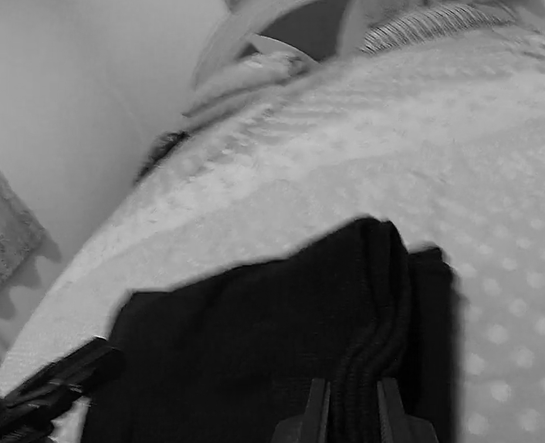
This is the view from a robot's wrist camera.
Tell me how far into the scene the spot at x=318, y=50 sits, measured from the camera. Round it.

6 feet

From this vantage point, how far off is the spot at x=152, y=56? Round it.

7 feet

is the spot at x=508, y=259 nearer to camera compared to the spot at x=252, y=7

yes

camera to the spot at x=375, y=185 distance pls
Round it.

1 foot

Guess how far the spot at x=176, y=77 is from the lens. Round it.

7 feet

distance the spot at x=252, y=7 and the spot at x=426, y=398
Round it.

7 feet

